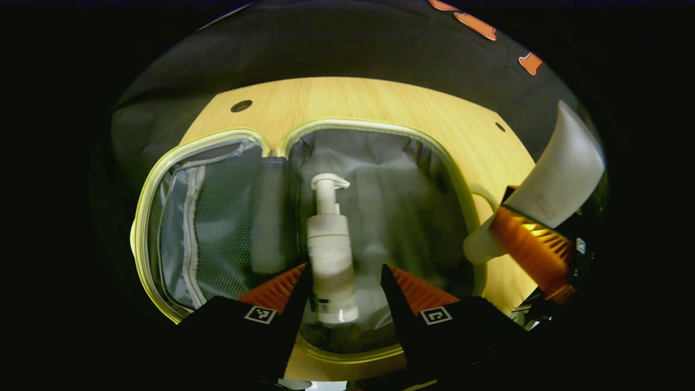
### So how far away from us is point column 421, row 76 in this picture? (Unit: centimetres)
36.5

